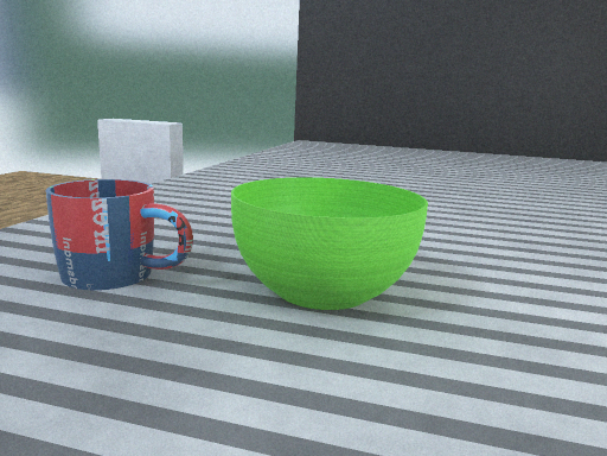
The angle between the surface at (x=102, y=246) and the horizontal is 87°.
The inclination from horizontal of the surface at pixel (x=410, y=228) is 87°.
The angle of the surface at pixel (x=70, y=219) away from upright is 1°.
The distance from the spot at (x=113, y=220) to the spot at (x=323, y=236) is 15.2 centimeters.
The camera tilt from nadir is 75°.
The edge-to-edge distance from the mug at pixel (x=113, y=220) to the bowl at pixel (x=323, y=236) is 3.0 centimeters.
